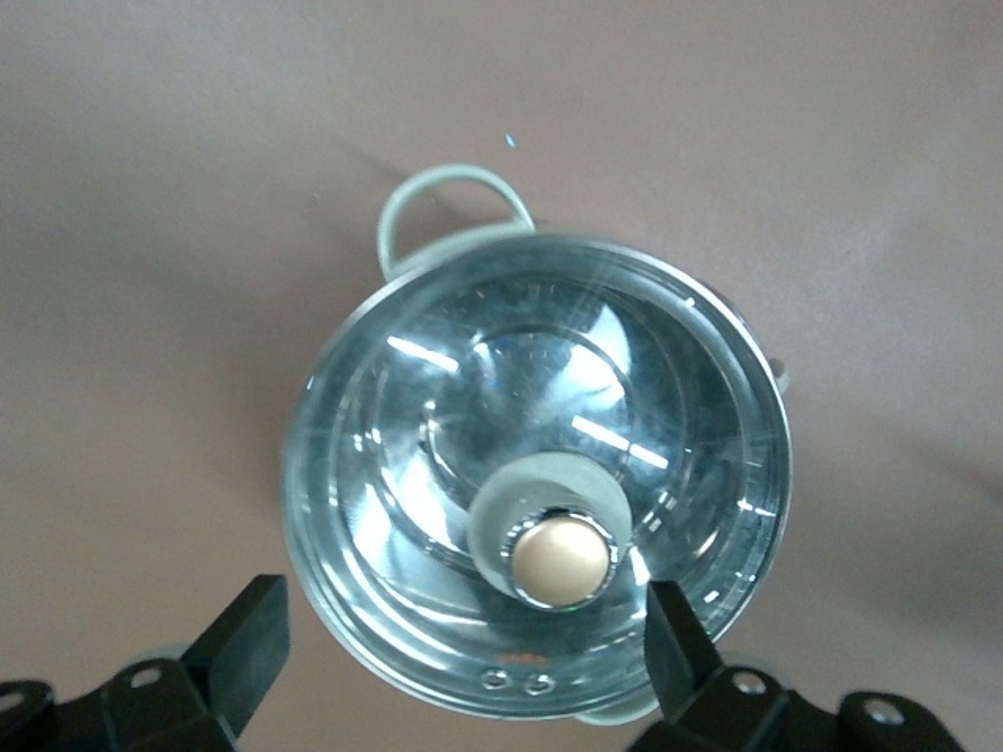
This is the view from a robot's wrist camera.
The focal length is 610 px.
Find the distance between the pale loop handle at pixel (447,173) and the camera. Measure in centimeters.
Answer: It's 37.7 centimeters away.
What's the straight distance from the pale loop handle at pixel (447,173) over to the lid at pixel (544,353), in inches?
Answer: It comes to 5.0 inches.
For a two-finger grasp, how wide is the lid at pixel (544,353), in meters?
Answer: Just about 0.235 meters.
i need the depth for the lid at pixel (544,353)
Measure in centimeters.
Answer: I'd estimate 36.8 centimeters.
